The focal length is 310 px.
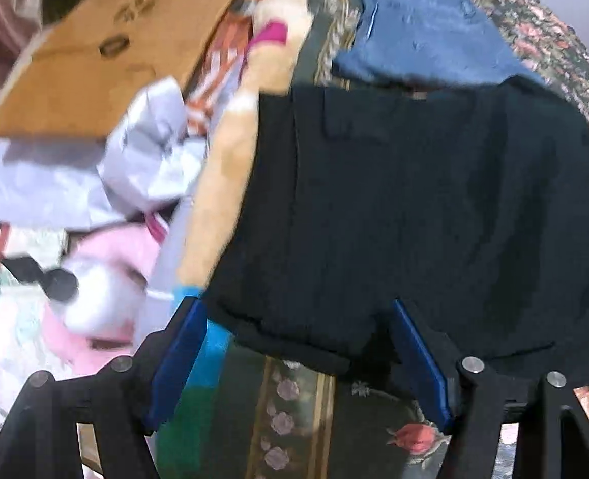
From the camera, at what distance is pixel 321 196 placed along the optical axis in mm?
171

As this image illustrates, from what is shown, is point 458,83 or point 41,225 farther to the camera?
point 41,225

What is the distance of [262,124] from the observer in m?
0.202

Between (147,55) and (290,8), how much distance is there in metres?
0.199

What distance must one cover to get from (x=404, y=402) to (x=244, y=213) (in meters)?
0.133

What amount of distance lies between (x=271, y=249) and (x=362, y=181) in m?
0.065

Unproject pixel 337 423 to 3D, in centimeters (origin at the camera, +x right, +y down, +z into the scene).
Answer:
(2.1, 9.1, 13.4)

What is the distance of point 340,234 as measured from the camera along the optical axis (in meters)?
0.158

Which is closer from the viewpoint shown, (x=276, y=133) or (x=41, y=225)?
(x=276, y=133)

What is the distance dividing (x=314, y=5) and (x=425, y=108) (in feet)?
1.031

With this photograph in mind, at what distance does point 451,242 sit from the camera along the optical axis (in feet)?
0.484

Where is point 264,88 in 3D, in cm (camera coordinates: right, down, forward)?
(-2.4, -12.0, 22.8)

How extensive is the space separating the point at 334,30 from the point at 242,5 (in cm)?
33.6

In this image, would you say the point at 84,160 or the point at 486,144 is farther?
the point at 84,160

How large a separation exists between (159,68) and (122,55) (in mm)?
78

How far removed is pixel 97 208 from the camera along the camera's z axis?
13.36 inches

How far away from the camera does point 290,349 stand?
0.476 ft

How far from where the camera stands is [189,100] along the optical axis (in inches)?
13.93

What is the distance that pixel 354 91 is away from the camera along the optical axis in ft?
0.679

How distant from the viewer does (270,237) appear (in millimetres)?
163

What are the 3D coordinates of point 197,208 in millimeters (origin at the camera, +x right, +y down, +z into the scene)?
(-64, -20, 198)

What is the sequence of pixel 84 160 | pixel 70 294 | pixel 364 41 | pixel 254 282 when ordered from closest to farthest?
pixel 254 282 < pixel 70 294 < pixel 364 41 < pixel 84 160

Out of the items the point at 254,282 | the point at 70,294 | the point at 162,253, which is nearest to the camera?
the point at 254,282
